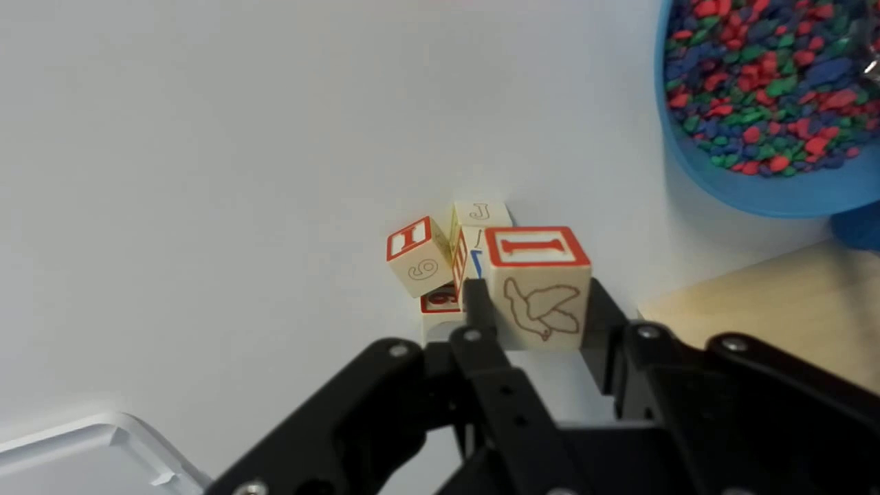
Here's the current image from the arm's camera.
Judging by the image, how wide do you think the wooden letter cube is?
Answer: 31 millimetres or so.
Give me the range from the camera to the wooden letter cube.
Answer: I'd estimate 153 millimetres.
